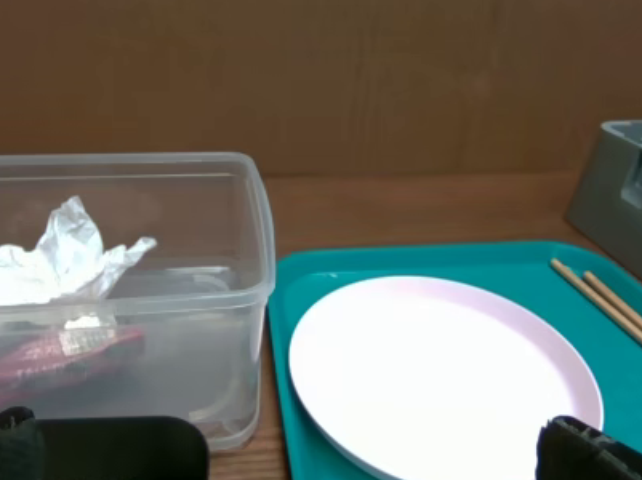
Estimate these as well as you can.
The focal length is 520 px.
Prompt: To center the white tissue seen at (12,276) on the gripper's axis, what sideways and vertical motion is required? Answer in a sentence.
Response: The sideways and vertical offset from the gripper's axis to the white tissue seen at (12,276) is 18 cm to the left and 9 cm down.

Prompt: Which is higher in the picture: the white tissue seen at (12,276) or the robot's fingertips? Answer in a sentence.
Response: The white tissue seen at (12,276) is higher in the picture.

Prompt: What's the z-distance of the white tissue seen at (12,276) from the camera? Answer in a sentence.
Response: The z-distance from the camera to the white tissue seen at (12,276) is 34 cm.

